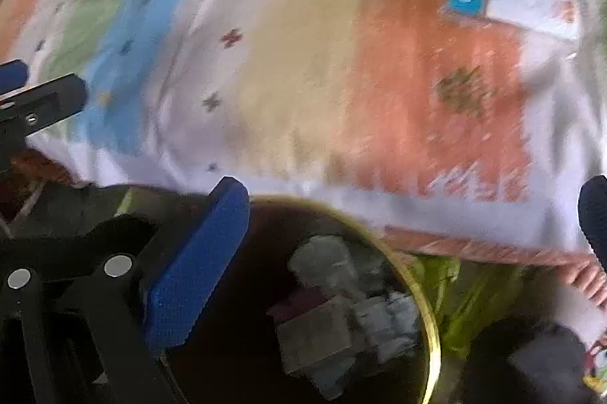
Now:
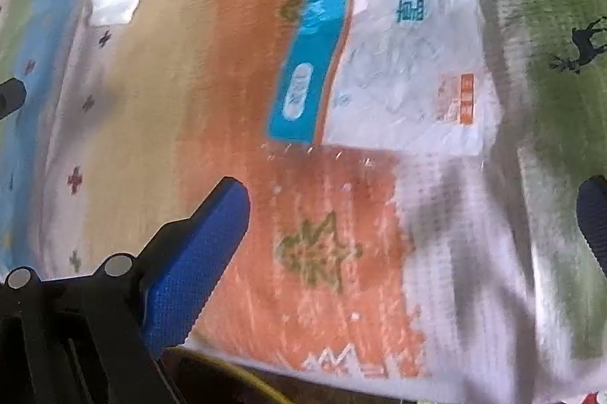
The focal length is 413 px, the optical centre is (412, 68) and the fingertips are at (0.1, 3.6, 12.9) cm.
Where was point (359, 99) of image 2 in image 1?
out of view
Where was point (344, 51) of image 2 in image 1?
out of view
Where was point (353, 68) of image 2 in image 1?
out of view
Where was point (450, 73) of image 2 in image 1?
out of view
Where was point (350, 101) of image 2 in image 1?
out of view
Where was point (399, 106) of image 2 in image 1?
[531, 6]
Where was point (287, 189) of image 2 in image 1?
[447, 50]
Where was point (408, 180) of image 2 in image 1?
[529, 55]
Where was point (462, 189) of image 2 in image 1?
[561, 65]
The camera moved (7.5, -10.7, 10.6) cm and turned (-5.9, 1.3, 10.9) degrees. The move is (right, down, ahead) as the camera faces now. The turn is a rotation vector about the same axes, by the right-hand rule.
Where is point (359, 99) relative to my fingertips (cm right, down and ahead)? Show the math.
In image 1: out of view, so can't triangulate
Depth ≈ 19.5 cm
Right of the camera = (x − centre x) × depth ÷ focal length = (359 − 412) × 19.5 ÷ 413 = -2.5 cm
Down from the camera = (y − centre y) × depth ÷ focal length = (99 − 68) × 19.5 ÷ 413 = 1.5 cm
From the fingertips = (right, down, depth) − fingertips = (-2.5, 1.5, 19.5) − (0.1, 3.6, 12.9) = (-2.6, -2.1, 6.6) cm
If I closed now, would that point be between the fingertips? no
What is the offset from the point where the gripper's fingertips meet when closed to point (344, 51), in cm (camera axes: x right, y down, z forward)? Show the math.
In image 1: out of view, so can't triangulate
Depth ≈ 20.8 cm
Right of the camera = (x − centre x) × depth ÷ focal length = (344 − 412) × 20.8 ÷ 413 = -3.4 cm
Down from the camera = (y − centre y) × depth ÷ focal length = (51 − 68) × 20.8 ÷ 413 = -0.9 cm
From the fingertips = (right, down, depth) − fingertips = (-3.4, -0.9, 20.8) − (0.1, 3.6, 12.9) = (-3.5, -4.5, 7.9) cm
If I closed now, would that point be between the fingertips? no
